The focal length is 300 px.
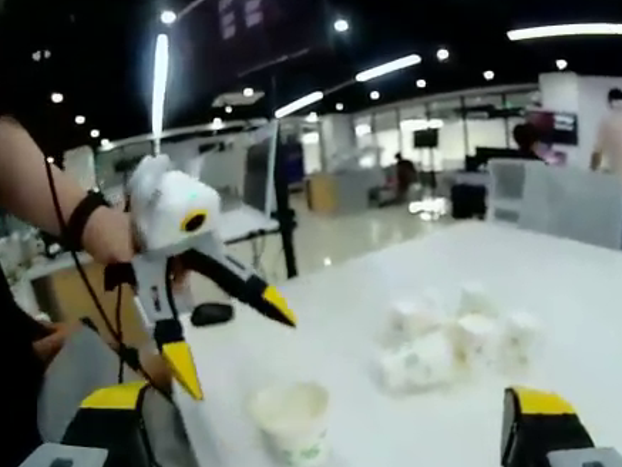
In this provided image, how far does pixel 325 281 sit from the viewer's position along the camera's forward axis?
28.82 inches

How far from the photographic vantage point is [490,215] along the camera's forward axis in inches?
84.12

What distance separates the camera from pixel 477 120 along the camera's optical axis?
4.778 m

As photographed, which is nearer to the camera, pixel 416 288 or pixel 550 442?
pixel 550 442

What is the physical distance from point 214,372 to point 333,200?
4.940 meters

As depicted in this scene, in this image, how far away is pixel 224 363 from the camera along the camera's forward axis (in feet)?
1.453

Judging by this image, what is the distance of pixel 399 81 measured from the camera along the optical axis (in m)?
5.319

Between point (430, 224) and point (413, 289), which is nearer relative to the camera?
point (413, 289)

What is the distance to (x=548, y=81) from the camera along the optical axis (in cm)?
332.2

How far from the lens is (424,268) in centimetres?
73.5

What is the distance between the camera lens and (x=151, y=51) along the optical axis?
290.1 cm

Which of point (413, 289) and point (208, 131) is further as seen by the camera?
point (208, 131)

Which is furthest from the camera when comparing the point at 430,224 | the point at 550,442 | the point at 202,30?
the point at 430,224

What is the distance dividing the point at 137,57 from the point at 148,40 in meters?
0.430

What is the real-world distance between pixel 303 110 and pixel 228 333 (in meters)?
5.743

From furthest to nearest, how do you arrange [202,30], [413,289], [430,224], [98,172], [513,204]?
[98,172] > [430,224] > [513,204] > [202,30] > [413,289]

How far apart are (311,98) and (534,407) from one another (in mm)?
6088

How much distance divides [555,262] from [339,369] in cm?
69.3

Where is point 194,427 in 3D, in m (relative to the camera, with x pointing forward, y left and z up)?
(0.304, 0.152, -0.241)

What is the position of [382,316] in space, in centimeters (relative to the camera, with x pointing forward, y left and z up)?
(53.1, -13.1, -15.2)

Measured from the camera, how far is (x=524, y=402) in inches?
2.78

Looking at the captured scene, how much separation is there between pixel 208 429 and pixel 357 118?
6.171 meters

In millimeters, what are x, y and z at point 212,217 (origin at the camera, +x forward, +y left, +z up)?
(263, 88, 16)
